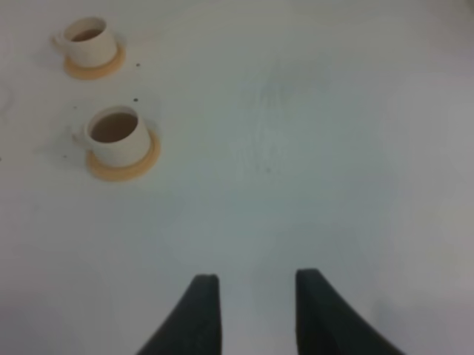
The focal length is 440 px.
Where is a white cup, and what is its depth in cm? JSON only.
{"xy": [92, 52], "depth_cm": 55.5}
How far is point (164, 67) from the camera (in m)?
0.57
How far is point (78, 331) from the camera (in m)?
0.37
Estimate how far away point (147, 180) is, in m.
0.46
